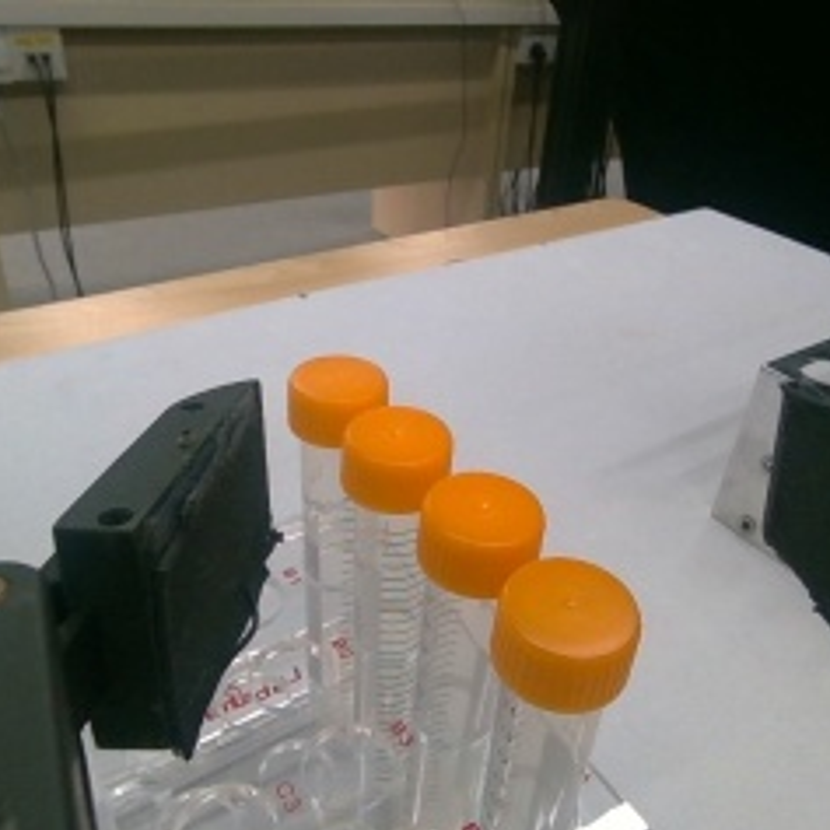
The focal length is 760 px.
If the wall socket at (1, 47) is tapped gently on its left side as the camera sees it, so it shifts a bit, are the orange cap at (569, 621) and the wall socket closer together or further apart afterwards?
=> Closer together.
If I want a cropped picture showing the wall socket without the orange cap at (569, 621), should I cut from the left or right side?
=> Right.
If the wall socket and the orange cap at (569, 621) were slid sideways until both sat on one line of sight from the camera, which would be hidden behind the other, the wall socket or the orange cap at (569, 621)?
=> The wall socket.
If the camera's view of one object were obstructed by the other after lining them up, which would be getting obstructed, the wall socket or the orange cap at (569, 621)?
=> The wall socket.
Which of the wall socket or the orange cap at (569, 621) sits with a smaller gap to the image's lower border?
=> The orange cap.
